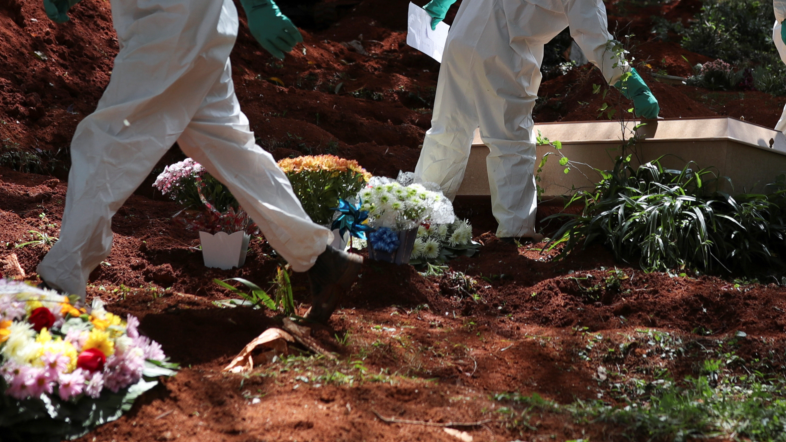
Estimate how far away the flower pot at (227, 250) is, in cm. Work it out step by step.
Opposite edges: (199, 240), (249, 240)
True size ≈ 21.5 cm
Size in pixels = 249 - 199 = 50 px
Focal length ≈ 1060 px
Distance from the camera = focal length × true size / size in pixels = 1060 × 21.5 / 50 = 455.8 cm
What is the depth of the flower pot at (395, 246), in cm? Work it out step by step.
Opposite edges: (367, 246), (414, 246)
True size ≈ 20.8 cm
Size in pixels = 414 - 367 = 47 px
Distance from the camera = focal length × true size / size in pixels = 1060 × 20.8 / 47 = 469.1 cm
